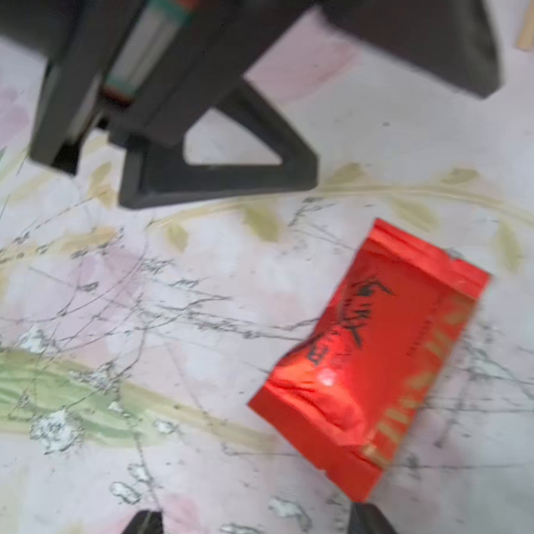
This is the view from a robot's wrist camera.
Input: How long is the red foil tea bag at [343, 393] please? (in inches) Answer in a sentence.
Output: From one end to the other, the red foil tea bag at [343, 393] is roughly 4.1 in.
